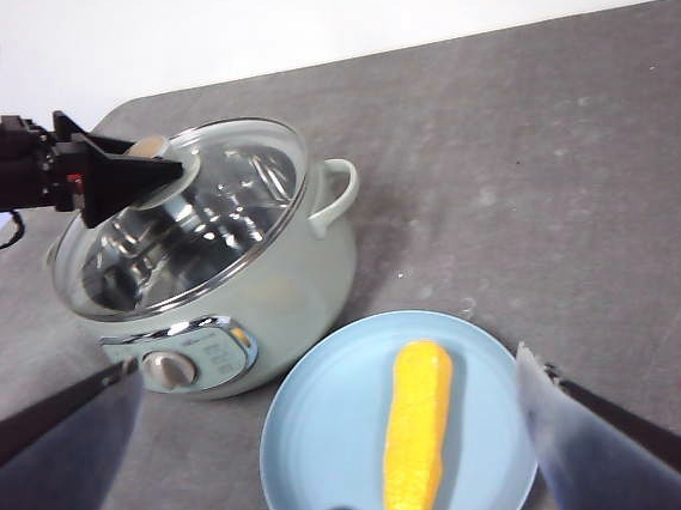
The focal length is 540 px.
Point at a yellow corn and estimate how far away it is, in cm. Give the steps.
Pixel: (419, 431)
Opposite edges: (385, 434), (442, 440)
Span in the image = √((442 - 385)² + (440 - 434)²) = 57 px
Real span ≈ 3.8 cm
Distance from the camera = focal length × real span / span in the image = 540 × 3.8 / 57 = 36.0 cm
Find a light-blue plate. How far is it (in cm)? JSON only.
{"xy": [324, 437], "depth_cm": 41.1}
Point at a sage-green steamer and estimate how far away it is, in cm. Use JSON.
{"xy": [290, 283], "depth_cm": 40.8}
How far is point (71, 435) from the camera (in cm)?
9.7
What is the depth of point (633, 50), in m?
0.604
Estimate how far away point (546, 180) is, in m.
0.519
